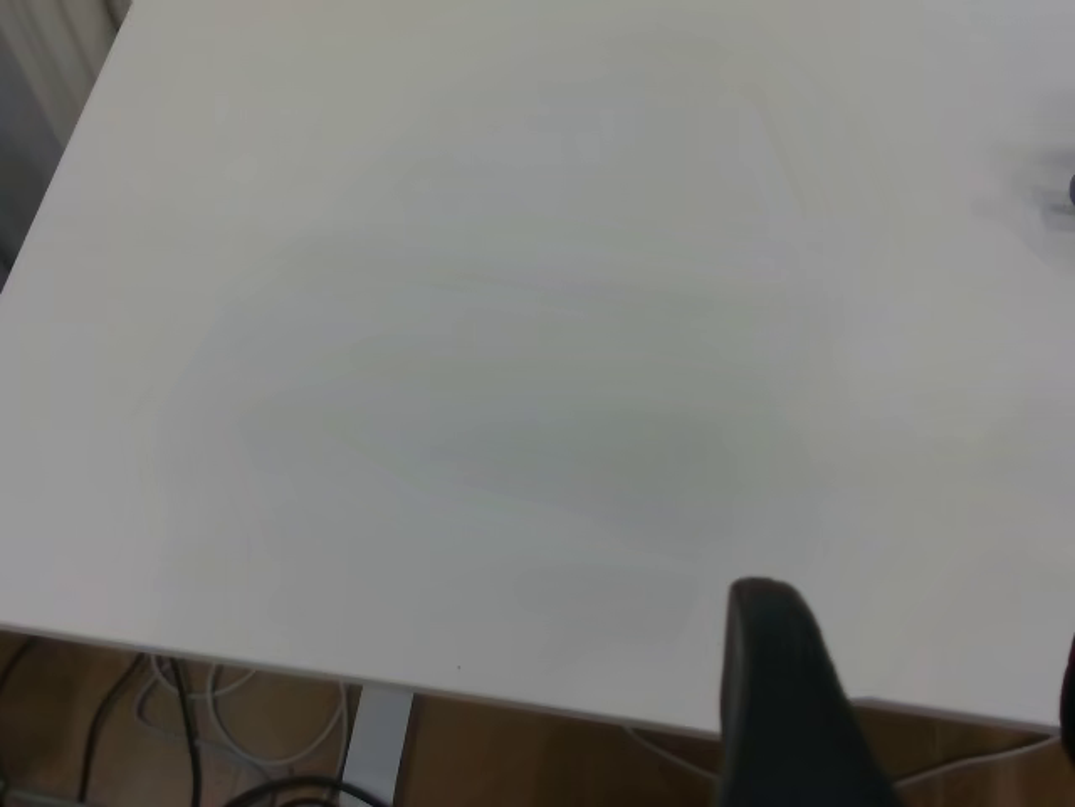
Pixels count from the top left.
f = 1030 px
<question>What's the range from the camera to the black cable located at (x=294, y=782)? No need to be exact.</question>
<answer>129 cm</answer>
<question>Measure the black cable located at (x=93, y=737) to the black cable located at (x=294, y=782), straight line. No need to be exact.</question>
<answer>28 cm</answer>
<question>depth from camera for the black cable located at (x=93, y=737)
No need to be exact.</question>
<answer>135 cm</answer>
